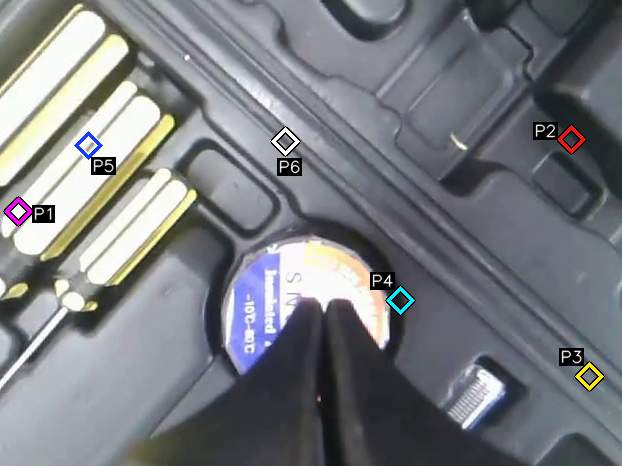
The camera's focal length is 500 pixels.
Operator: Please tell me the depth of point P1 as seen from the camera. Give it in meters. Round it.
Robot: 0.16
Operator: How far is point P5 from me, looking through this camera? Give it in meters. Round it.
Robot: 0.15
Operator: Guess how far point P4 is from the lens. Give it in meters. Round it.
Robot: 0.16
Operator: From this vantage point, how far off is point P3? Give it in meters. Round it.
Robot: 0.16
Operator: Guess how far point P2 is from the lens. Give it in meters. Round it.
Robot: 0.17
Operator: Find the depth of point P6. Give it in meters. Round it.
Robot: 0.15
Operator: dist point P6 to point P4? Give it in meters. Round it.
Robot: 0.06
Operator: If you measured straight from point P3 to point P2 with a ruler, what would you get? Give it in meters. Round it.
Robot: 0.08
